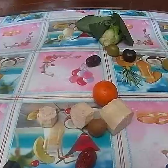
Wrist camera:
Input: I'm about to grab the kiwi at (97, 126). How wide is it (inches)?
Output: About 0.9 in.
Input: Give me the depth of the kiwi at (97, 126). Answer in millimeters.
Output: About 222 mm.
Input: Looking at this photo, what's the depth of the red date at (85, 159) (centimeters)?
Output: About 19.6 cm.
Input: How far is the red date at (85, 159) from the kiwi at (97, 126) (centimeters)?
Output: About 4.4 cm.
